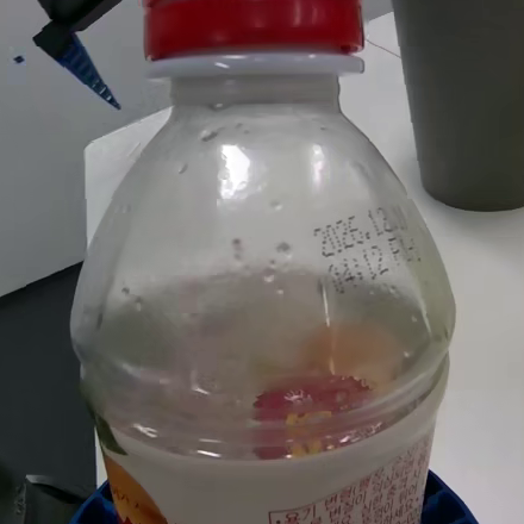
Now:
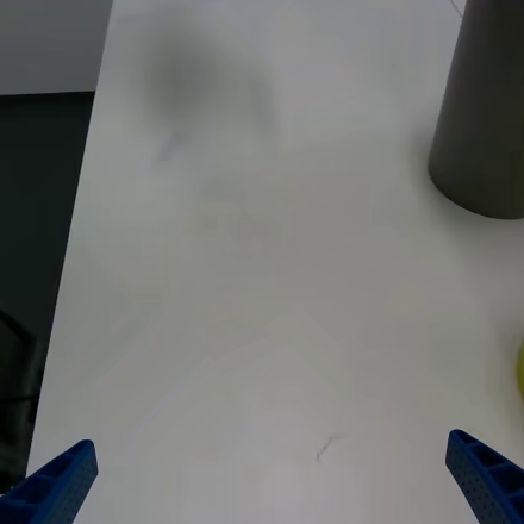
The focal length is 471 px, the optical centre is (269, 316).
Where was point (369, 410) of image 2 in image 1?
[469, 463]
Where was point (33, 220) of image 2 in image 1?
[76, 389]
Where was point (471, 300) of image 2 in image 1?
out of view
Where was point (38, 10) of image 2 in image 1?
[33, 207]
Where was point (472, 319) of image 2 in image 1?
out of view
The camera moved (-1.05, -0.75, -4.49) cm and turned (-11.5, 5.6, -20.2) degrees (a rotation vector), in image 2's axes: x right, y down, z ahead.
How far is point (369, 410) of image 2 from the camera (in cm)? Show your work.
Match in image 1: (469, 463)
Lens distortion: small
With the camera's turn undone = (469, 463) rotated by (11.5, -5.6, 20.2) degrees = (367, 410)
Shift in x = 367 - 369 = -2 px, too small to triangulate
Depth by eye ~ 40.0 cm
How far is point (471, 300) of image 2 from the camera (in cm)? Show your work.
Match in image 1: out of view, so can't triangulate
Depth by eye ~ 46.7 cm
